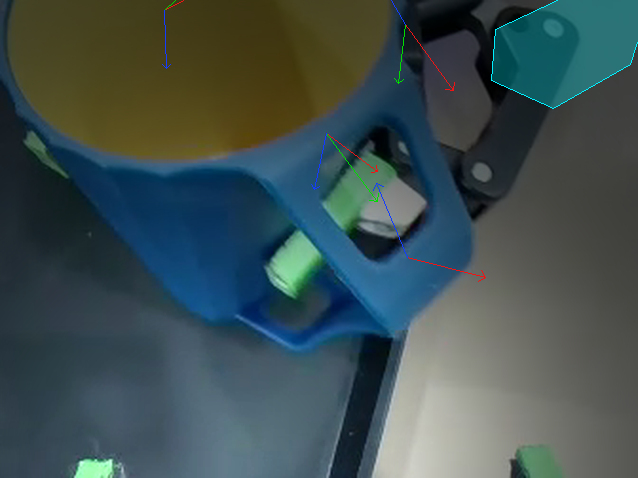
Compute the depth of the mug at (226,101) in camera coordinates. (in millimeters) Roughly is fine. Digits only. 171
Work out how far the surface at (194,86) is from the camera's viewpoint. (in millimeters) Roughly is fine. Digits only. 166
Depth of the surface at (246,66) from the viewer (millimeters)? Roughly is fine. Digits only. 164
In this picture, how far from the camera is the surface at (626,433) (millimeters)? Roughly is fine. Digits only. 228
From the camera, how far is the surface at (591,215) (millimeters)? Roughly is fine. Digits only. 257
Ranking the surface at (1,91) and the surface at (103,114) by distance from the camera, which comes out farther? surface at (1,91)
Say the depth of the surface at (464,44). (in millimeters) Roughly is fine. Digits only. 286
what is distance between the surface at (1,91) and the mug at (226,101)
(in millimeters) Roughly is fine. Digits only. 174
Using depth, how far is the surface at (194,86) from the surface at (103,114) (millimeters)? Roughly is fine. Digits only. 25
